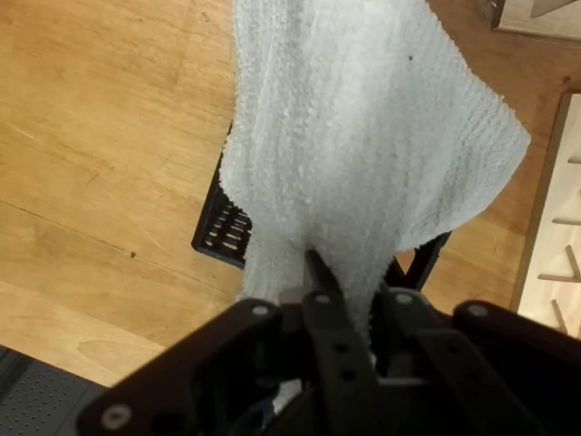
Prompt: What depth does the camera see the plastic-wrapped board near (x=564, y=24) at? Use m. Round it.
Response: 0.33

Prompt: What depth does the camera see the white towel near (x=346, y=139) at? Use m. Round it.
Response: 0.14

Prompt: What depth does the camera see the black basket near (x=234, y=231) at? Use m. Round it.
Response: 0.30

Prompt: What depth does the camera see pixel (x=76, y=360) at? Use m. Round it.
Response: 0.43

